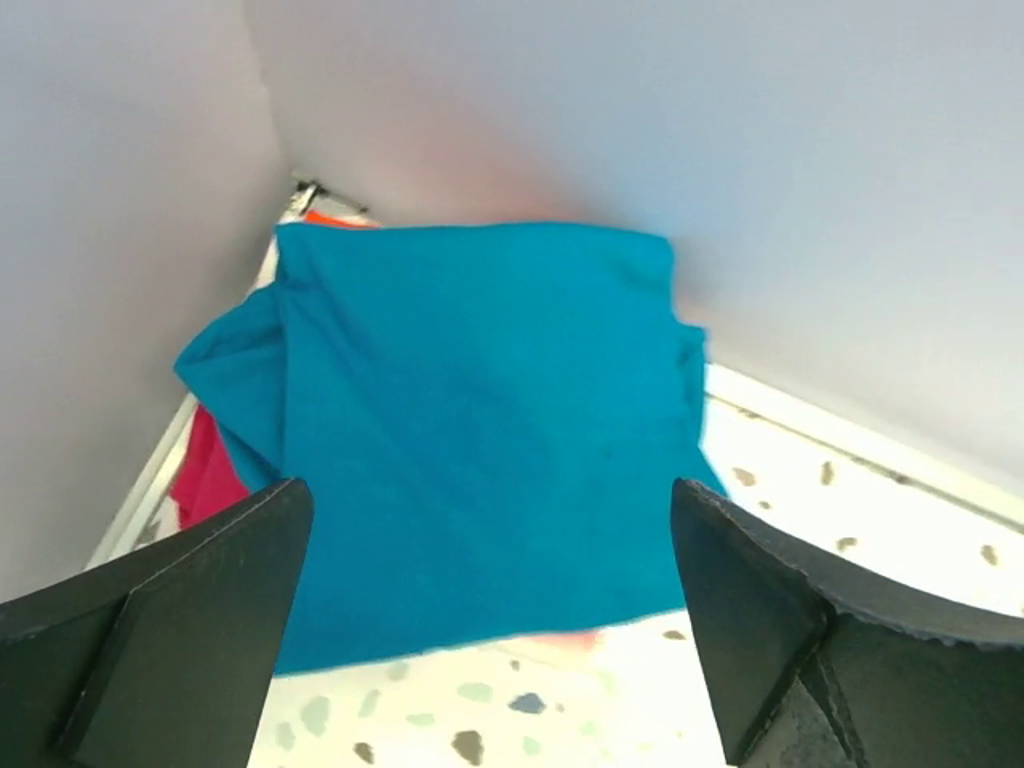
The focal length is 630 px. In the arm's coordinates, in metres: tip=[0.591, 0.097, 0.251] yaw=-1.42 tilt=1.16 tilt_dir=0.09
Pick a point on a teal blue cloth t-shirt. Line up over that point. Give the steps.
Teal blue cloth t-shirt: at (482, 416)
Going straight down, the gripper lands at: (451, 539)
Gap right in the picture ≈ 0.013 m
Gap up in the picture ≈ 0.059 m
Picture right, in the arm's axes = (cos(yaw), sin(yaw)) = (cos(-1.42), sin(-1.42)) = (0.150, -0.989)
Picture up, in the arm's axes = (-sin(yaw), cos(yaw)) = (0.989, 0.150)
Move = gap right × picture right + gap up × picture up = 0.013 × (0.150, -0.989) + 0.059 × (0.989, 0.150) = (0.060, -0.004) m
Goal = tip + move = (0.591, 0.097) + (0.060, -0.004) = (0.651, 0.093) m
Length of the move = √(0.060² + (-0.004)²) = 0.060 m
Lined up to begin with (within 0.02 m)? 0.060 ≥ 0.02, so no
